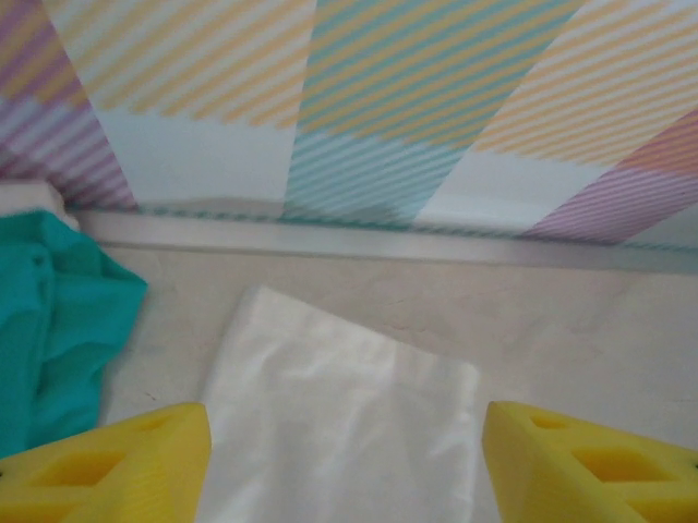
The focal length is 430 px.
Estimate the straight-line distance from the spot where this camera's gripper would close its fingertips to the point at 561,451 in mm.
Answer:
42

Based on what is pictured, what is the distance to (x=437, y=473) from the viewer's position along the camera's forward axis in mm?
233

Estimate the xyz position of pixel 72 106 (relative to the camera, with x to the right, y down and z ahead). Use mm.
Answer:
(-115, -67, 180)

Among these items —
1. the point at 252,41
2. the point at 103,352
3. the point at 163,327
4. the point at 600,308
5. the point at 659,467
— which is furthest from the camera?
the point at 600,308

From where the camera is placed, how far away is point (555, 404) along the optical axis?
0.261 meters

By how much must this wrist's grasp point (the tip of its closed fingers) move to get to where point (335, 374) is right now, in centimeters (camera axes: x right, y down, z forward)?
(-0.5, 2.7, 14.8)

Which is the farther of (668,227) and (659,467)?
(668,227)

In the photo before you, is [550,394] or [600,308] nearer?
[550,394]

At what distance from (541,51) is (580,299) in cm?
19.0

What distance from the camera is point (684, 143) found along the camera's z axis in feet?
0.708

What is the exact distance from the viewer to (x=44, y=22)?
0.470 feet

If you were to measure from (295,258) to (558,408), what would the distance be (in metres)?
0.186

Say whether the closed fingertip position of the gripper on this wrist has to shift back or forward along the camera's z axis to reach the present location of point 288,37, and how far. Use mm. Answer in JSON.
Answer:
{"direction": "forward", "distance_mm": 58}

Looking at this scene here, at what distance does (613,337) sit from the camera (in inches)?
11.28

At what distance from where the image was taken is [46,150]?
0.207m

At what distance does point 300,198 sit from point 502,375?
0.163m

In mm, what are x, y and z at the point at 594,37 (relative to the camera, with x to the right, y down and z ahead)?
(92, -82, 154)

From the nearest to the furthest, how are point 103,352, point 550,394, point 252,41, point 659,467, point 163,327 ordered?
point 659,467 → point 252,41 → point 103,352 → point 163,327 → point 550,394

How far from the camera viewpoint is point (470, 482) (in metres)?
0.235

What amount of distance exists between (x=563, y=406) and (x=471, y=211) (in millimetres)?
134

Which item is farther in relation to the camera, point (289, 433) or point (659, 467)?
point (289, 433)

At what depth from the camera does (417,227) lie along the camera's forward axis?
29.8 centimetres

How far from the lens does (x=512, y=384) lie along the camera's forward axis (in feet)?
0.853

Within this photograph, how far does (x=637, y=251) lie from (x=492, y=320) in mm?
158

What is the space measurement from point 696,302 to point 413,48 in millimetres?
300

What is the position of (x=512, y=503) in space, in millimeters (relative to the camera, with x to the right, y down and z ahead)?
(32, 46, 81)

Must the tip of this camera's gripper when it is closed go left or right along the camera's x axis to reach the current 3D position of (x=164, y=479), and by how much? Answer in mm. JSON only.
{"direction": "left", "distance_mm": 32}
